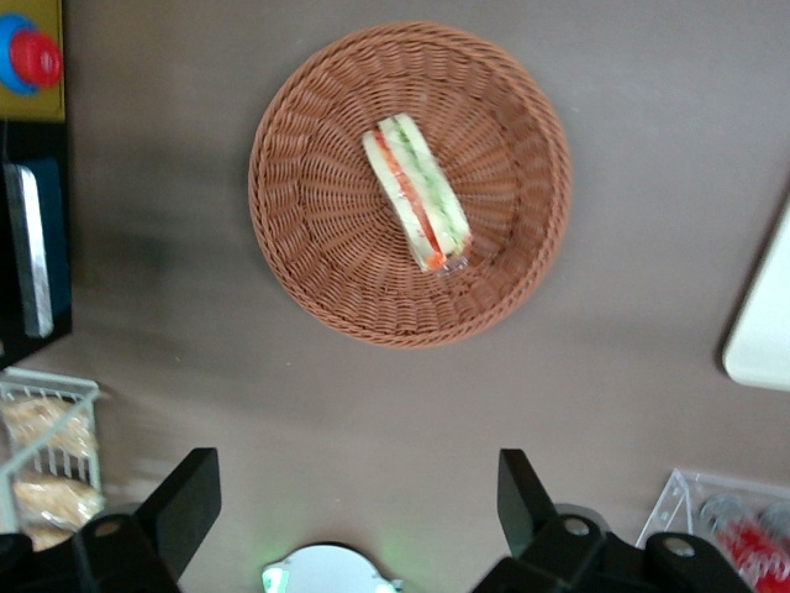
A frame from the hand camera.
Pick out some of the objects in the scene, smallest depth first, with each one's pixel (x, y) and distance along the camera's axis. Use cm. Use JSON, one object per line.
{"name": "red push button", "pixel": [36, 58], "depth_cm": 38.4}
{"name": "wrapped sandwich", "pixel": [431, 215], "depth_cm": 38.5}
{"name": "brown wicker basket", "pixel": [321, 219], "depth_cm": 49.2}
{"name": "white plastic tray", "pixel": [757, 352], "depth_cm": 52.7}
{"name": "red plastic bottle", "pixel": [758, 560], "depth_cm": 52.7}
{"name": "packaged bread", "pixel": [27, 418], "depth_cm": 55.8}
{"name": "white plastic basket", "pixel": [38, 456], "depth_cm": 61.3}
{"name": "packaged bread", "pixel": [66, 503], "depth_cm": 61.3}
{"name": "packaged bread", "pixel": [42, 536], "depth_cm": 63.4}

